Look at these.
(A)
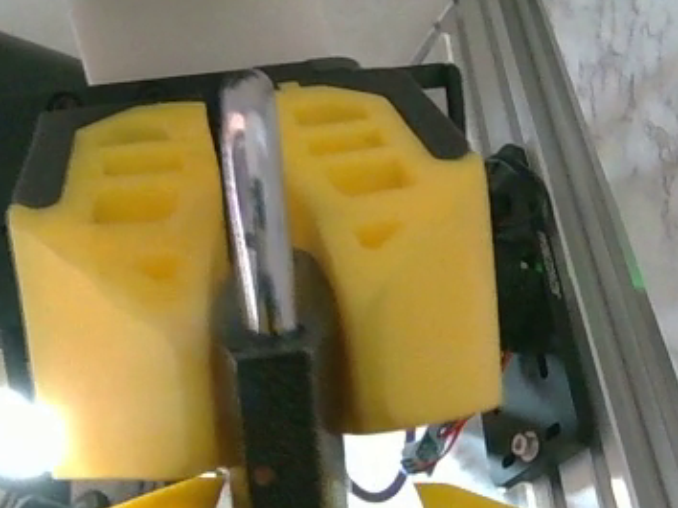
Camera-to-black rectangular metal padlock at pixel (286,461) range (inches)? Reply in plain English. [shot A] Judging by eye, the black rectangular metal padlock at pixel (286,461) is 2.6 in from the camera.
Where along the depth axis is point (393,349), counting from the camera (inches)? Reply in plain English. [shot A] Relative to the camera, point (393,349) sits at a depth of 2.9 in.
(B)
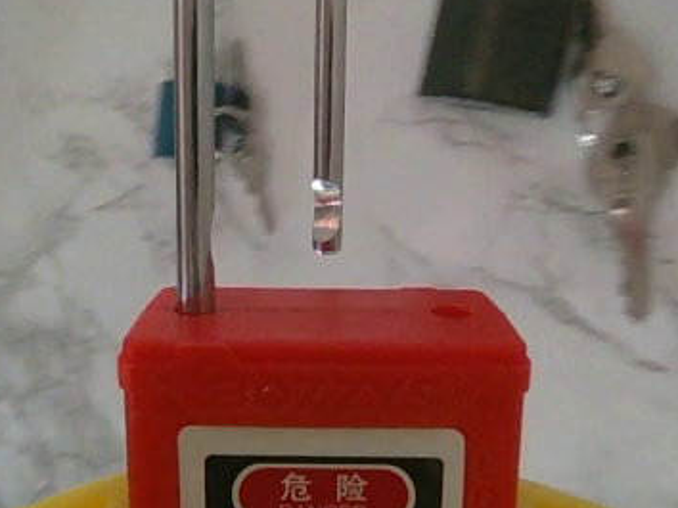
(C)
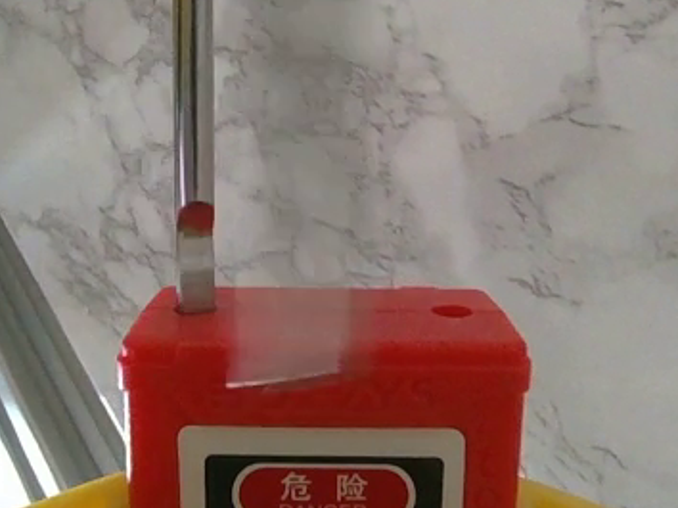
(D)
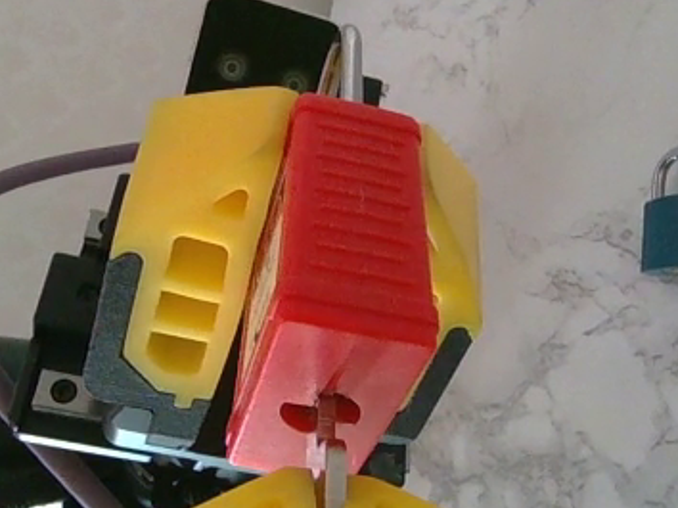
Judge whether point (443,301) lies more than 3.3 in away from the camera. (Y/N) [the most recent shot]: Y.
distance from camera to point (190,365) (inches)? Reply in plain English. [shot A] The distance from the camera to point (190,365) is 2.8 in.
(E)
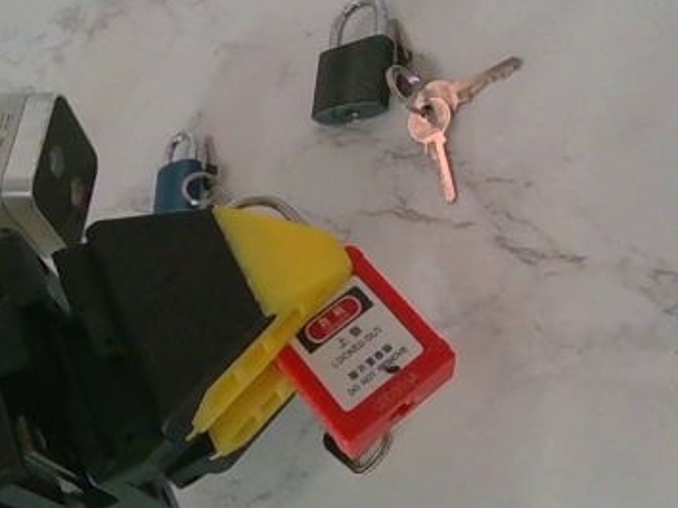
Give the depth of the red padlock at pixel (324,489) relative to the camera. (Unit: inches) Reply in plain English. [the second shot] Measured from the camera, the red padlock at pixel (324,489) is 2.8 in away.
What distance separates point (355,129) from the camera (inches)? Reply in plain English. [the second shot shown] The estimated depth of point (355,129) from the camera is 7.9 in.
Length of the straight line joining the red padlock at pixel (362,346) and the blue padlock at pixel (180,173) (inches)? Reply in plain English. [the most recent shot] The real-world distance between the red padlock at pixel (362,346) and the blue padlock at pixel (180,173) is approximately 6.2 in.
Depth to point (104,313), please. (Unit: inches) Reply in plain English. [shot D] Point (104,313) has a depth from the camera of 5.3 in.
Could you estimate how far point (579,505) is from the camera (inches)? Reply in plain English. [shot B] The distance between the lens and point (579,505) is 3.3 in.
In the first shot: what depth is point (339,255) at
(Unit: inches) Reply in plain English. The distance between the lens and point (339,255) is 3.1 in.
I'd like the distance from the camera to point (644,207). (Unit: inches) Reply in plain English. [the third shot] Along the camera's viewing axis, point (644,207) is 6.5 in out.
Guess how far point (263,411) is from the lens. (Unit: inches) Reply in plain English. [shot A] The range from the camera to point (263,411) is 2.6 in.
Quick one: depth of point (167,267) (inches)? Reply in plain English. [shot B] The estimated depth of point (167,267) from the camera is 9.6 in.
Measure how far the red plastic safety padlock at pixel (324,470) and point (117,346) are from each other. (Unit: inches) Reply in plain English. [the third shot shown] Taking depth into account, the red plastic safety padlock at pixel (324,470) and point (117,346) are 8.0 in apart.
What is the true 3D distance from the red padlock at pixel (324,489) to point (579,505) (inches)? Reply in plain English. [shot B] A straight line from the red padlock at pixel (324,489) to point (579,505) would be 1.2 in long.
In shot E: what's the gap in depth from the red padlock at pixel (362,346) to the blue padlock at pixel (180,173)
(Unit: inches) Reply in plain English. The blue padlock at pixel (180,173) is farther from the camera than the red padlock at pixel (362,346) by 4.9 in.
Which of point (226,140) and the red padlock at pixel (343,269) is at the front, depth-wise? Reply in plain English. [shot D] Comparing point (226,140) and the red padlock at pixel (343,269), the smaller distance from the camera belongs to the red padlock at pixel (343,269).
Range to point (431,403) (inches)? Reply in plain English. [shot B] Point (431,403) has a depth from the camera of 2.7 in.
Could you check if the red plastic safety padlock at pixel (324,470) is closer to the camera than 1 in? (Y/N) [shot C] N.
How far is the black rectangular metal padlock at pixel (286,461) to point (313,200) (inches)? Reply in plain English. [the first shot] The distance from the black rectangular metal padlock at pixel (286,461) to point (313,200) is 1.3 in.
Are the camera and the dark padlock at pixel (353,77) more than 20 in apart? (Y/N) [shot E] N.
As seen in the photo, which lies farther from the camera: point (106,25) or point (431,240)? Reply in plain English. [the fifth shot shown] Between point (106,25) and point (431,240), the more distant from the lens is point (106,25).
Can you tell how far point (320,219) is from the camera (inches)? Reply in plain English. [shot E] The scene depth at point (320,219) is 11.2 in.
